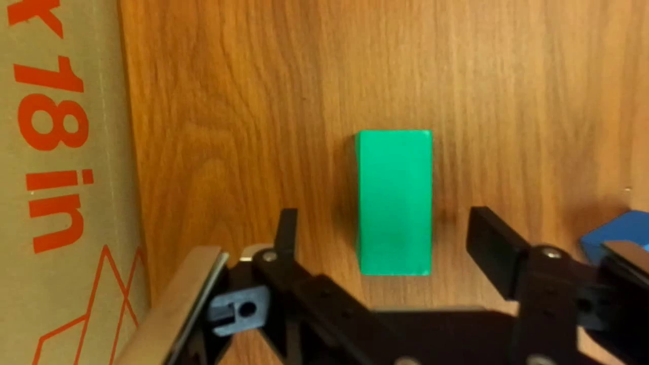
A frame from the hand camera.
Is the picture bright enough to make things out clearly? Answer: Yes, the scene is lit well enough to see things clearly.
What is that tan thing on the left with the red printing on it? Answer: It looks like a cardboard box or a piece of cardboard.
which one is more distant point x=554, y=266 or the green rectangular block near x=396, y=202 Answer: The green rectangular block near x=396, y=202
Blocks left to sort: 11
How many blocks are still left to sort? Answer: 11 blocks
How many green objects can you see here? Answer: There is one green object.
